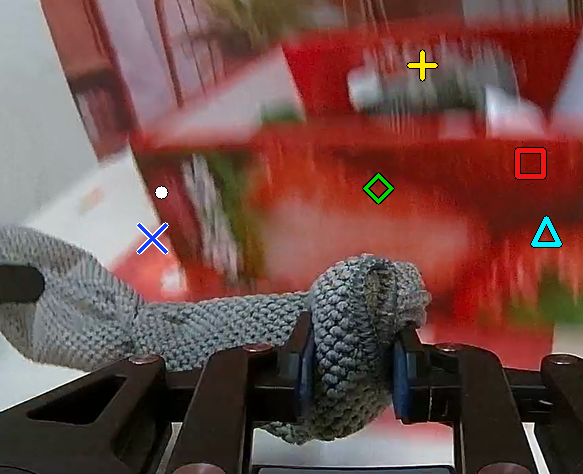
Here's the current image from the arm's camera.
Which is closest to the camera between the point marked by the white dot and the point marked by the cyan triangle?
the point marked by the cyan triangle
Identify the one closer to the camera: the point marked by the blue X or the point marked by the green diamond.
the point marked by the green diamond
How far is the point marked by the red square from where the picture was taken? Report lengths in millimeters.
~221 millimetres
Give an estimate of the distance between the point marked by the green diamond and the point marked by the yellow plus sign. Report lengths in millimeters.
~224 millimetres
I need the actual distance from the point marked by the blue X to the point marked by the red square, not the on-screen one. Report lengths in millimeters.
~380 millimetres
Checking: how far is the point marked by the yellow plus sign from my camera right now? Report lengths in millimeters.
~442 millimetres
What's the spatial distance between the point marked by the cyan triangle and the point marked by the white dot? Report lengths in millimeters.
~257 millimetres
